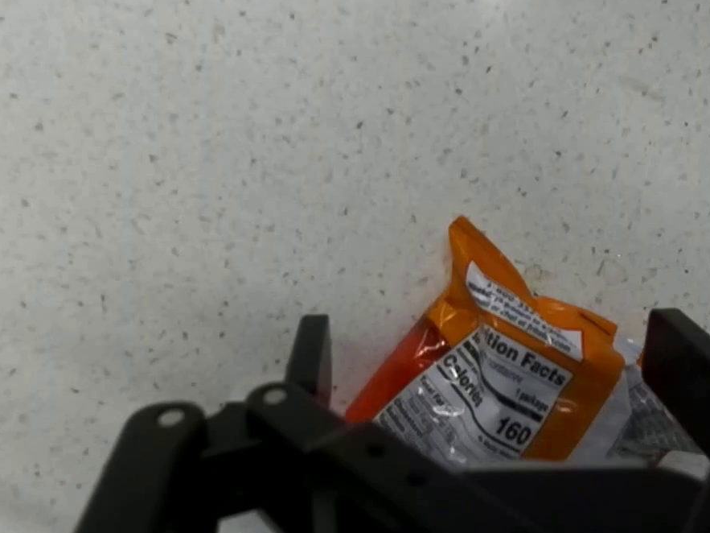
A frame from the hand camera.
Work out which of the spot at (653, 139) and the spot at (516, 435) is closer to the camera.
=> spot at (516, 435)
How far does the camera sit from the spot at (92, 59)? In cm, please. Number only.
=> 18.8
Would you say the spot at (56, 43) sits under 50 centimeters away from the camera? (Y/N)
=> Y
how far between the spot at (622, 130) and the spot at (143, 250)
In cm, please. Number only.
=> 16.9
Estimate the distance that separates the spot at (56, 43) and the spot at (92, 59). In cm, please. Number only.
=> 1.1
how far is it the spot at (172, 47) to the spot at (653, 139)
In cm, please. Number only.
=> 16.3
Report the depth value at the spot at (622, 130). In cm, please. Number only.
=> 19.8
